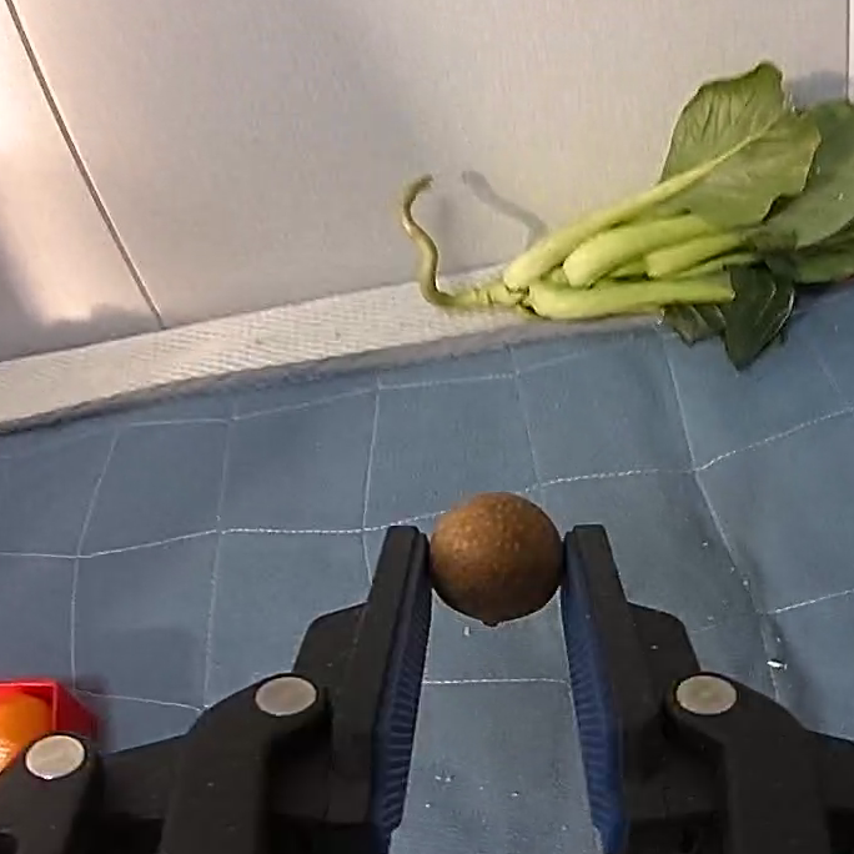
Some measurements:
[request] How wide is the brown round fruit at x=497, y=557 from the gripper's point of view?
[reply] Approximately 2.1 cm.
